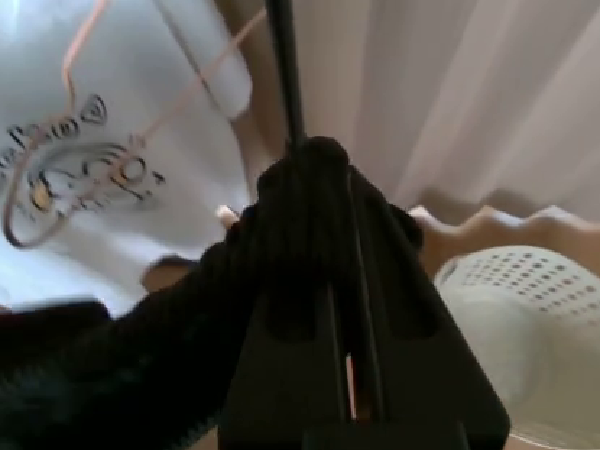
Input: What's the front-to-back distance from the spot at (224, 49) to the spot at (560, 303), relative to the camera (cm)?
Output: 48.1 cm
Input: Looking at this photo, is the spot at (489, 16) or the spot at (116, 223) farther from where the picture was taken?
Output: the spot at (116, 223)
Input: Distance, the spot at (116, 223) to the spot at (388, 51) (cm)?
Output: 49.7 cm
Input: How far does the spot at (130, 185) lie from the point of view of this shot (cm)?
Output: 66.1 cm
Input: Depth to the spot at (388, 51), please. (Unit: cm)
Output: 67.3 cm
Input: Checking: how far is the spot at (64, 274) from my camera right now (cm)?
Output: 69.0 cm
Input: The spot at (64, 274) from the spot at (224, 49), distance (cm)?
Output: 39.9 cm
